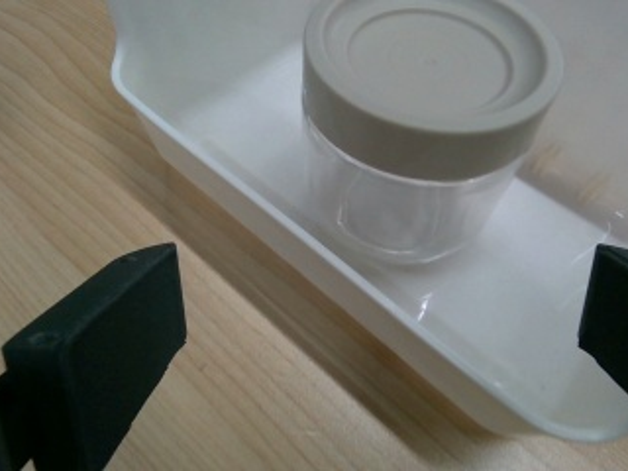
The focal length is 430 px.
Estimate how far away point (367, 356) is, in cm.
16.8
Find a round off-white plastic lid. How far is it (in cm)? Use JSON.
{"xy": [434, 73], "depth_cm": 13.0}
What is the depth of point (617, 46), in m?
0.167
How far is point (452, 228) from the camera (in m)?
0.181
